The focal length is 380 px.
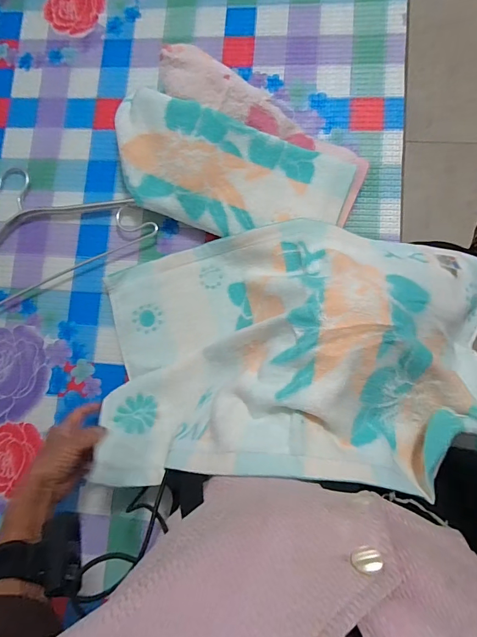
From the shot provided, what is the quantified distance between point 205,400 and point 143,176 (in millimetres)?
339

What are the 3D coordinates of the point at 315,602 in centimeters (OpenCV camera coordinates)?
(4.0, 14.6, 19.6)

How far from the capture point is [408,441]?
0.44 metres

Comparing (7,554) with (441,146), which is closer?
(7,554)

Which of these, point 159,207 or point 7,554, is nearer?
point 7,554

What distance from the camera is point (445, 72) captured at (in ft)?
3.88

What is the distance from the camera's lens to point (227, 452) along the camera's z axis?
15.17 inches

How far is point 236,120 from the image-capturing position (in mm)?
539

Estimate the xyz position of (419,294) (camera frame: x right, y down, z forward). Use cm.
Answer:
(20.8, -2.8, 43.9)

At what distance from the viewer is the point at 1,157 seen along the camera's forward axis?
2.103ft

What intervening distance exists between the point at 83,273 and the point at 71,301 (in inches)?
1.91

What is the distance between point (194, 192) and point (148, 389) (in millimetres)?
293

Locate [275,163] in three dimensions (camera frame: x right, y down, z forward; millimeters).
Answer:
(53, -223, 547)

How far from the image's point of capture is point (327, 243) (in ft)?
1.69

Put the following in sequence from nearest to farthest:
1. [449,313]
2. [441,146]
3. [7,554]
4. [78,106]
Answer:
[7,554]
[449,313]
[78,106]
[441,146]

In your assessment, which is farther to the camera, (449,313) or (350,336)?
(449,313)

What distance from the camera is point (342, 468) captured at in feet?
1.17

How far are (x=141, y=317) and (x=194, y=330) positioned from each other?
8.7cm

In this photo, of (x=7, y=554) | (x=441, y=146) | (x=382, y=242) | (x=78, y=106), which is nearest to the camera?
(x=7, y=554)

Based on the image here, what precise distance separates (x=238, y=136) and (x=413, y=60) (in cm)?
104.2

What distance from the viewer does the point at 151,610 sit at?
18.3cm

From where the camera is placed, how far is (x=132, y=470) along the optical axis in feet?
1.65

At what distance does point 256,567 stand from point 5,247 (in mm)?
627
